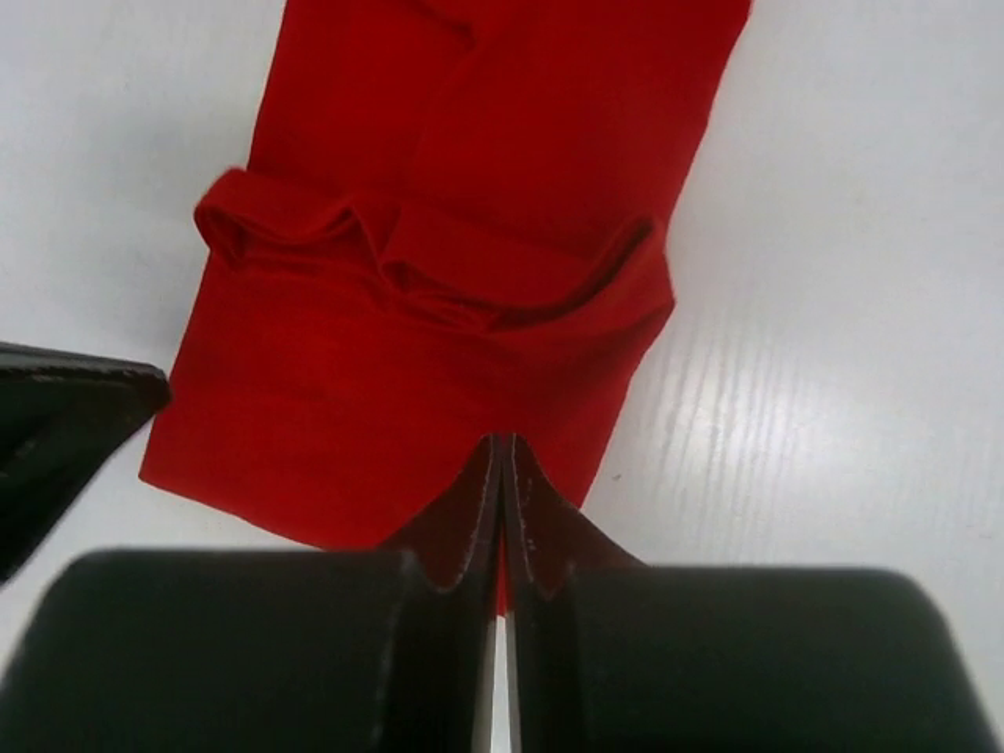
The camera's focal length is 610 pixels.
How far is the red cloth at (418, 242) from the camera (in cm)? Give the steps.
True span ≈ 17.8 cm
Opposite edges: (211, 189), (670, 308)
Span in the image = √((670 − 211)² + (308 − 189)²) = 474 px
Distance from the camera = focal length × true span ÷ span in the image = 610 × 17.8 ÷ 474 = 22.9 cm
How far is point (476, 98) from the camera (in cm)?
24.1
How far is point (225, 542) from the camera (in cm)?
27.4
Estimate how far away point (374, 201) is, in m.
0.22
